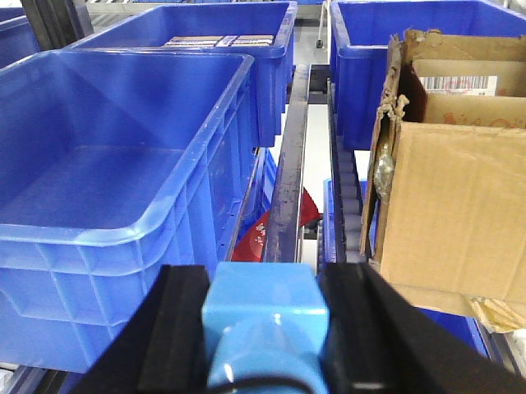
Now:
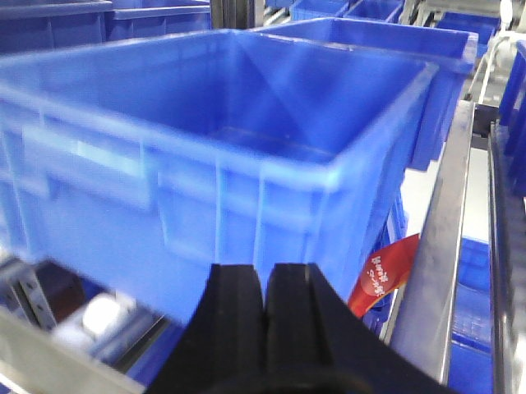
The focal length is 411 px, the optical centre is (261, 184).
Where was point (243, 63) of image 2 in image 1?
[75, 82]
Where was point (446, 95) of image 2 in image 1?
[271, 78]
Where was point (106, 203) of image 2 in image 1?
out of view
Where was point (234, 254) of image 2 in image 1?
[85, 304]
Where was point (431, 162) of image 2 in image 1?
[276, 136]
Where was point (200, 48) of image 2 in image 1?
[20, 80]
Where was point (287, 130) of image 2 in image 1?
[140, 136]
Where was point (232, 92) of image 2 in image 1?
[72, 111]
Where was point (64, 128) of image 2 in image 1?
out of view
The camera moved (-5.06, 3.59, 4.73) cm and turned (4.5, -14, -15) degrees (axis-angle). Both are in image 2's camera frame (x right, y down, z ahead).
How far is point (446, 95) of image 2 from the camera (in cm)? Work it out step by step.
In image 1: (271, 78)
Lens distortion: small
Without the rotation = (271, 78) rotated by (-4.5, 14, 15) degrees = (396, 127)
Disparity in x = 396 - 446 = -50 px
Pixels from centre = 396 - 261 = 135 px
Depth = (focal length * move right - pixels from centre * move ahead) / disparity = (411 * (-5.06) - 135 * 4.73) / (-50) = (-2079.66 - 638.55) / (-50) = -2718.21 / (-50) = 54.4 cm
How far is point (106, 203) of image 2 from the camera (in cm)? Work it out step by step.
In image 1: out of view, so can't triangulate
Depth ≈ 28.0 cm
